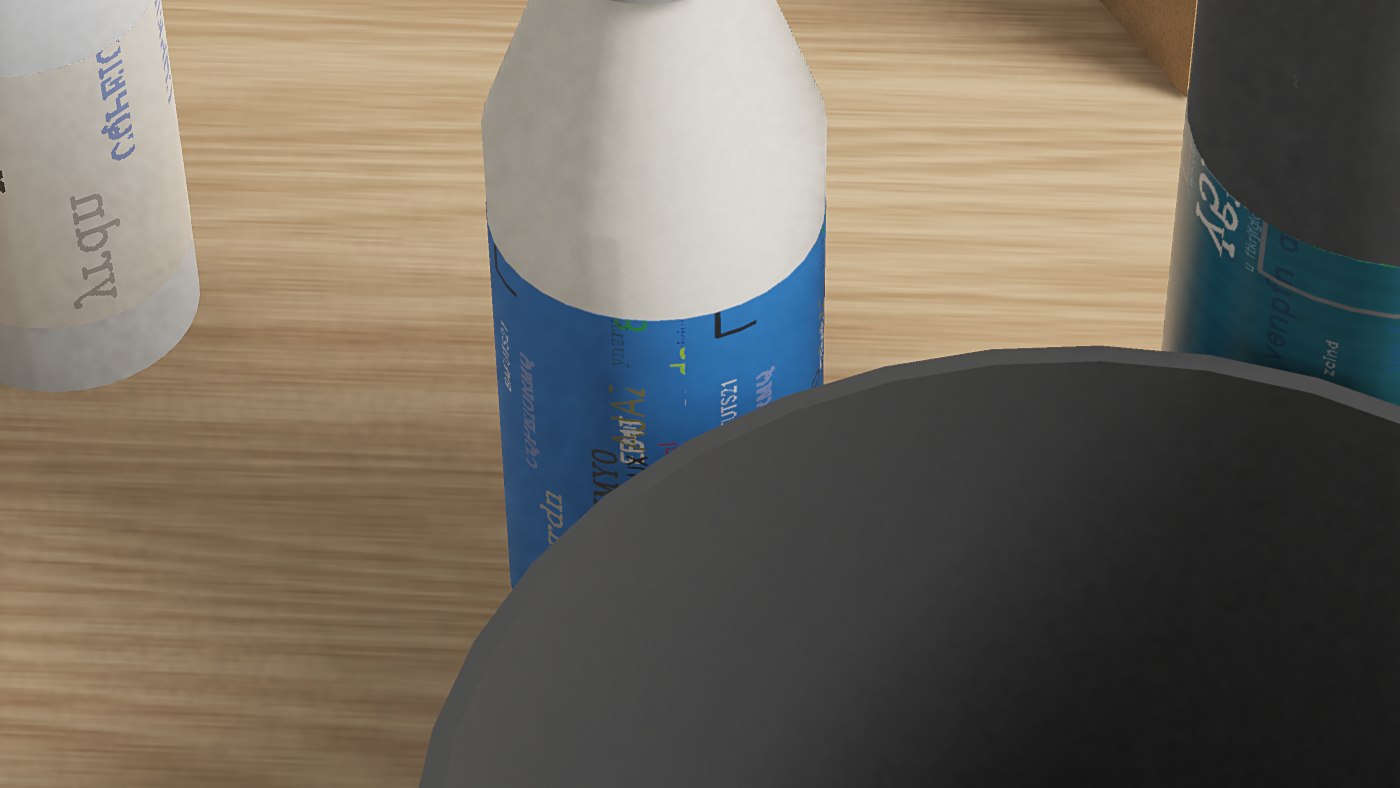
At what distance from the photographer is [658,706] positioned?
1.814 ft

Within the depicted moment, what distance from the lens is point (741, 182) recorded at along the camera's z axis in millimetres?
540

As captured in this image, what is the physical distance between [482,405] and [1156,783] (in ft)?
0.452

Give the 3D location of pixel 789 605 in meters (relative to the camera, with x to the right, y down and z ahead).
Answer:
(0.012, 0.029, 0.559)

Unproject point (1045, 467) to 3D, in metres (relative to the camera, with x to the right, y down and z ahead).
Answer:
(0.048, 0.010, 0.553)

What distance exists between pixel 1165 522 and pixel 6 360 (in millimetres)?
212

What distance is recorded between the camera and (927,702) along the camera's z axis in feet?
1.914

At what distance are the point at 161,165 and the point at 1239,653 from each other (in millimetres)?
197

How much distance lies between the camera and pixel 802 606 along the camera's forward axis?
560 millimetres

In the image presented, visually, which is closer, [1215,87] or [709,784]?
[1215,87]

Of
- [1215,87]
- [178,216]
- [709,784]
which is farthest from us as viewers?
[178,216]

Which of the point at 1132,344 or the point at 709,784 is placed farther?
the point at 1132,344

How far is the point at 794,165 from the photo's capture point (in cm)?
54.5

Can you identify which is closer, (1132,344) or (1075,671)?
(1075,671)

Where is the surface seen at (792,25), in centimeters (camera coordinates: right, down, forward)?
(1.7, -6.7, 73.4)

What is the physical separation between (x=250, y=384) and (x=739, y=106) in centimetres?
16.2

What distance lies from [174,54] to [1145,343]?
187mm

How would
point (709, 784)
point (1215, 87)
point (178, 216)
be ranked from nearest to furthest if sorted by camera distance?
1. point (1215, 87)
2. point (709, 784)
3. point (178, 216)

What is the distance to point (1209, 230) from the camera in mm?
541

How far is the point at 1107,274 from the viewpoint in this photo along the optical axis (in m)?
0.687

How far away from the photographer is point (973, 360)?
1.769ft

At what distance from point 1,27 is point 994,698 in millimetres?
183

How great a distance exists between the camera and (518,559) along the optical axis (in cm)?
60.6
